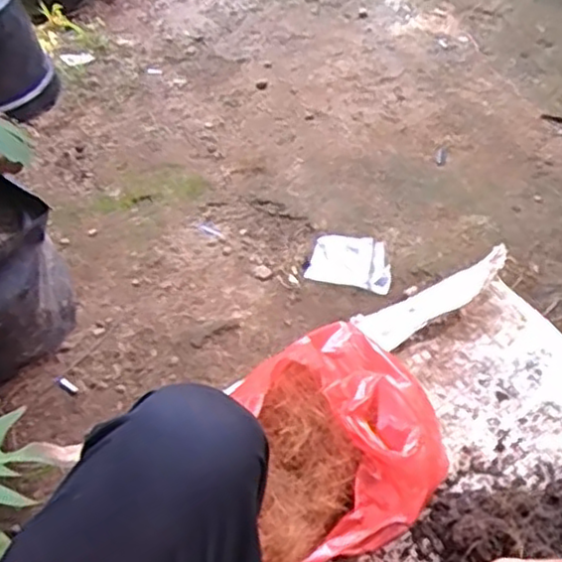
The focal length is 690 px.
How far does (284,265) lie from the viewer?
1190mm

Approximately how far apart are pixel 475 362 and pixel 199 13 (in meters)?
1.140

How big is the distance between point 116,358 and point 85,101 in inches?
26.40

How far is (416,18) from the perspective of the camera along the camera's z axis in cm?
166.8

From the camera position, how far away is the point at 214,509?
1.451 feet

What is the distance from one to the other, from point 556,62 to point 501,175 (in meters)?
0.423

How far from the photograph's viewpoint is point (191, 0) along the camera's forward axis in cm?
173.9

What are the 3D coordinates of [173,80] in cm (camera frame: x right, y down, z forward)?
(-23.9, -44.5, 152.8)

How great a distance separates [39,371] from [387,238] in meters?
0.605

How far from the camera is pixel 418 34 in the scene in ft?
5.372

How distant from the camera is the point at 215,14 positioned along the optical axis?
1.696 m

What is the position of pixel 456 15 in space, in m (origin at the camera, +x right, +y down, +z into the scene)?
(0.435, -0.659, 1.683)

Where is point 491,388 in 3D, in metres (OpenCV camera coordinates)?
(0.311, 0.159, 1.029)

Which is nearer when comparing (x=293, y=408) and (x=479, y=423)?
(x=293, y=408)

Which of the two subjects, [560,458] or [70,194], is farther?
[70,194]

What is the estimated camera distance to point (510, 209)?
125.5 cm

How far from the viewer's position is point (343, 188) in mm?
1291

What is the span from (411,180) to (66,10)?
0.925m

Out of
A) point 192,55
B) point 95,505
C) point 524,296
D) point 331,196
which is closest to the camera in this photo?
point 95,505

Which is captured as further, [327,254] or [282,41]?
[282,41]

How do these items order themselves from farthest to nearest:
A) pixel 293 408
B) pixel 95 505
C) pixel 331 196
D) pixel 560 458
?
1. pixel 331 196
2. pixel 560 458
3. pixel 293 408
4. pixel 95 505

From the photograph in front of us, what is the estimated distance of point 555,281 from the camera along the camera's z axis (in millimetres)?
1136

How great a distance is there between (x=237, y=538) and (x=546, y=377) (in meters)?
0.718
